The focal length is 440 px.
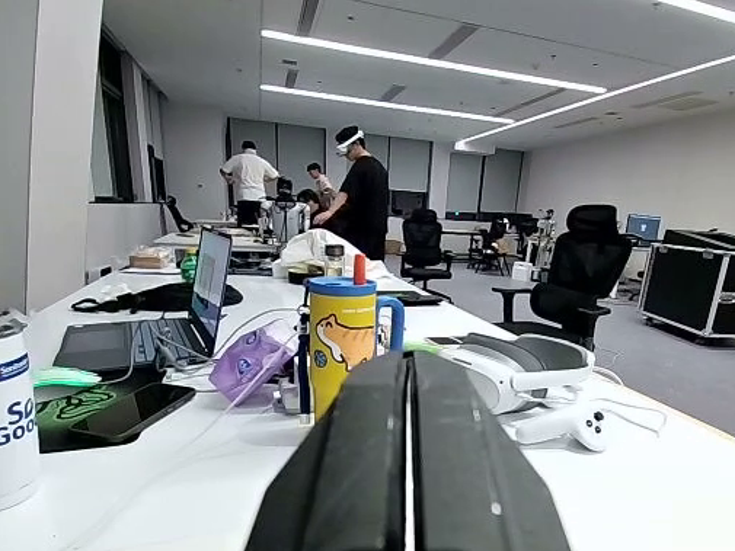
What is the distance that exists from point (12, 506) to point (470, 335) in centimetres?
58.5

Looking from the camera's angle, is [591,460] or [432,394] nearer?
[432,394]

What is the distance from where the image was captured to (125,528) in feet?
1.268

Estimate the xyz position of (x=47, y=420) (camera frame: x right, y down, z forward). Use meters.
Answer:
(-0.396, 0.182, 0.561)

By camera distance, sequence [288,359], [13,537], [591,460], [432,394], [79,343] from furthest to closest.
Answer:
[79,343] → [288,359] → [591,460] → [13,537] → [432,394]

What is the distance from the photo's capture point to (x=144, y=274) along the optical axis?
163.6 centimetres

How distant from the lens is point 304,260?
170.3 centimetres

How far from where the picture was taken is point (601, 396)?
2.289 ft

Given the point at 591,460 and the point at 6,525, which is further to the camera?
the point at 591,460

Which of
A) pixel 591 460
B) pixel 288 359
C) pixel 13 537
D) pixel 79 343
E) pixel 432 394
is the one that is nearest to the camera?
pixel 432 394

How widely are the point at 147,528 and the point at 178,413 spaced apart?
24.4cm

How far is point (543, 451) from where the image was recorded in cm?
52.4

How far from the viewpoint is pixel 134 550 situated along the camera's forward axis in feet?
1.178

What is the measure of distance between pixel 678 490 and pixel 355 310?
416 millimetres

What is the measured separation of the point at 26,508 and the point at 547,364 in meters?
0.659

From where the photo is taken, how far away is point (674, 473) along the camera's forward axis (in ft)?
1.553

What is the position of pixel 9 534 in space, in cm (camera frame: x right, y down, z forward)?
(-30.9, 22.3, 37.7)

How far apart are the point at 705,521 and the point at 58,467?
26.71 inches

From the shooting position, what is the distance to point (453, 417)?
0.067m

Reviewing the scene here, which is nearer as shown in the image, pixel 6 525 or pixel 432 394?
pixel 432 394

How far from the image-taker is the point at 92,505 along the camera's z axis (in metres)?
0.418

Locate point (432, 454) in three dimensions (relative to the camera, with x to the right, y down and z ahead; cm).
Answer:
(0.9, 2.6, 6.1)

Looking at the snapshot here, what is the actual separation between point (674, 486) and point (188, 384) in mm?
685
